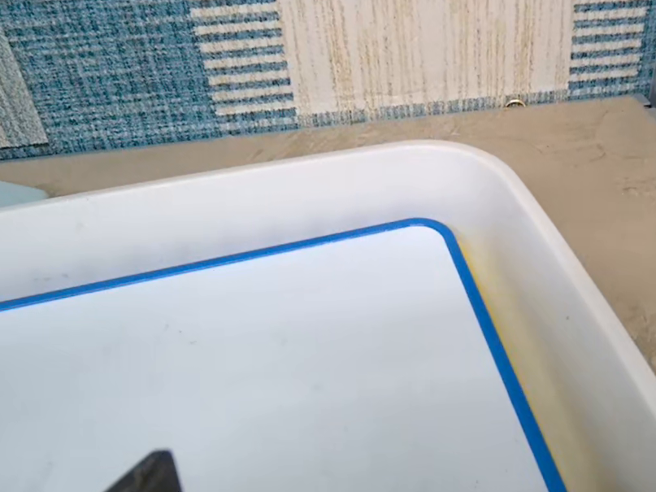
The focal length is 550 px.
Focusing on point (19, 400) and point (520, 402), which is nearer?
point (520, 402)

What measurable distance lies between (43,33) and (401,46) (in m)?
0.287

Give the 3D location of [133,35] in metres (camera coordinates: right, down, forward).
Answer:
(-0.153, -0.163, 0.480)

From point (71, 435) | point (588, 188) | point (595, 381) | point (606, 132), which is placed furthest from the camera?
point (606, 132)

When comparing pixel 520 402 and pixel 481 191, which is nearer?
pixel 520 402

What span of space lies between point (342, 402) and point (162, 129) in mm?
362

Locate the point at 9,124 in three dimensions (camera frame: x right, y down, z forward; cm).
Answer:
(-26.2, -10.1, 53.2)

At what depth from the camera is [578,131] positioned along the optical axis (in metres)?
0.405

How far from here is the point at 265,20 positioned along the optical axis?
1.520 feet

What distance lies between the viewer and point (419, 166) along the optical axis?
284 mm

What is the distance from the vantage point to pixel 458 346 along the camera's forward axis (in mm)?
242

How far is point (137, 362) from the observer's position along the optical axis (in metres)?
0.270

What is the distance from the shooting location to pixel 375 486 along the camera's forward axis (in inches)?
8.41

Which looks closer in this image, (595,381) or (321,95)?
(595,381)

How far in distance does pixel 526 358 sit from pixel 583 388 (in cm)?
4.2

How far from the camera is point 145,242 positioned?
0.981 ft

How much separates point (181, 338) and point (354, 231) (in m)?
0.092

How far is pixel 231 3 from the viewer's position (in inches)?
18.03

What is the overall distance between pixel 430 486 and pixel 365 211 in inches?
5.29

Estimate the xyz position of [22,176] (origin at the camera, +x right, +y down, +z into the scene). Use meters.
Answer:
(-0.223, -0.053, 0.475)

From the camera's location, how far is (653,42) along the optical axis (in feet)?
1.416

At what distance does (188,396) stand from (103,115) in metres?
0.343

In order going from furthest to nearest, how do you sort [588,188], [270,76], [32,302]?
1. [270,76]
2. [588,188]
3. [32,302]
